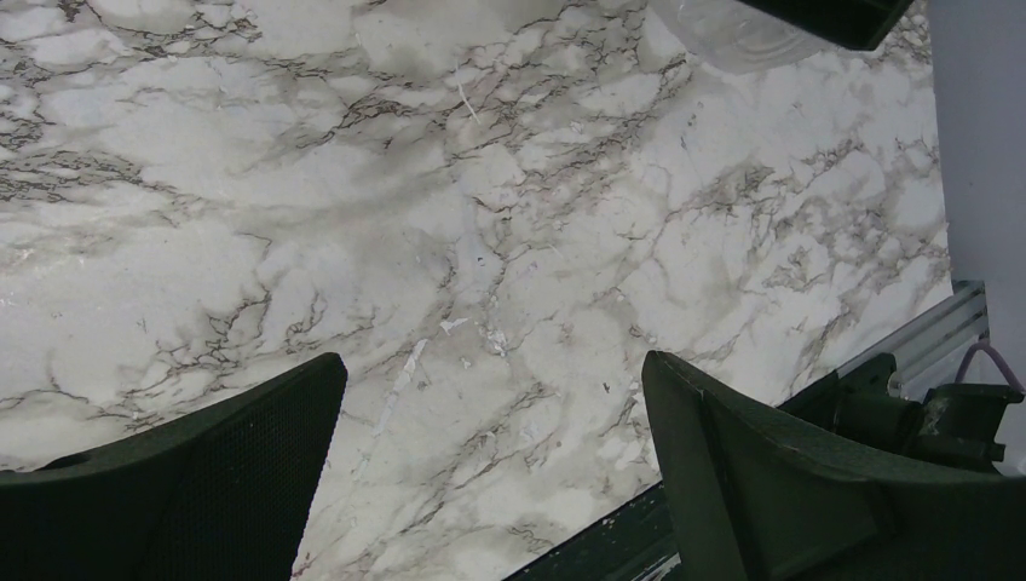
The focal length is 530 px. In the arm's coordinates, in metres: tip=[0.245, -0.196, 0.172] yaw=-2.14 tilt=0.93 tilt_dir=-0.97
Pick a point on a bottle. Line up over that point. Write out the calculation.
Bottle: at (742, 41)
Where the gripper would land: (363, 318)
Error right in the image ~ 0.308 m
Error up in the image ~ 0.216 m
Image right, in the arm's axes = (cos(yaw), sin(yaw)) = (cos(-2.14), sin(-2.14)) = (-0.539, -0.842)
Image up, in the arm's axes = (-sin(yaw), cos(yaw)) = (0.842, -0.539)
Move = error right * image right + error up * image up = 0.308 * (-0.539, -0.842) + 0.216 * (0.842, -0.539) = (0.016, -0.376) m
Goal = tip + move = (0.245, -0.196) + (0.016, -0.376) = (0.261, -0.572) m
Length of the move = sqrt(0.016**2 + (-0.376)**2) = 0.376 m
Lined up before the move (within 0.02 m)? 0.376 >= 0.02, so no
